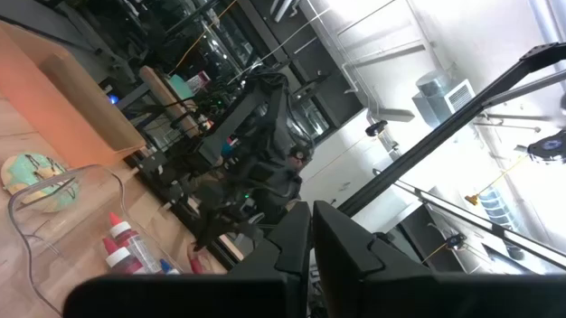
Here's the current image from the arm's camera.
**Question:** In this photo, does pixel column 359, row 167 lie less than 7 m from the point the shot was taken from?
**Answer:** yes

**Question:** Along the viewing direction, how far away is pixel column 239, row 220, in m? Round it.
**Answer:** 0.5 m

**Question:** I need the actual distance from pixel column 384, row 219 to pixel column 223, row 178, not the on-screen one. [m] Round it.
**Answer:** 3.5 m

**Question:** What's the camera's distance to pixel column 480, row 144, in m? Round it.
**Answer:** 2.4 m

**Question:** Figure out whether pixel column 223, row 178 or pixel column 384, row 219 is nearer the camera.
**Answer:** pixel column 223, row 178

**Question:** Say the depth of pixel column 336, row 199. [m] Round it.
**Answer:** 3.7 m

